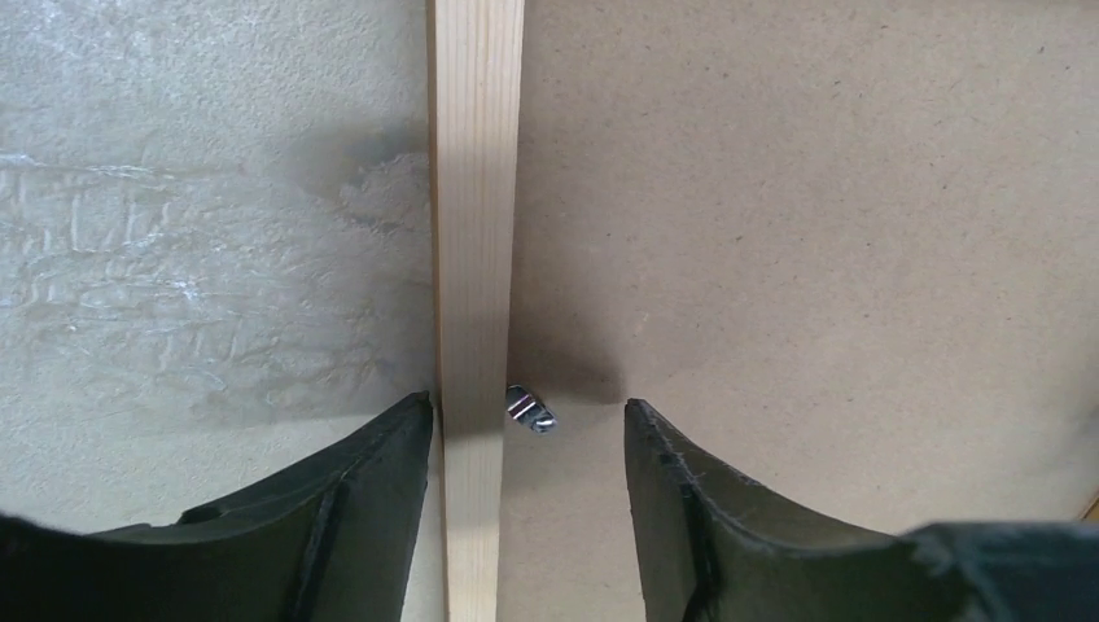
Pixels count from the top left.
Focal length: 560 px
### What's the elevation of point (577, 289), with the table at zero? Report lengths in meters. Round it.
Roughly 0.00 m

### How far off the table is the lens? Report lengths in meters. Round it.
Roughly 0.12 m

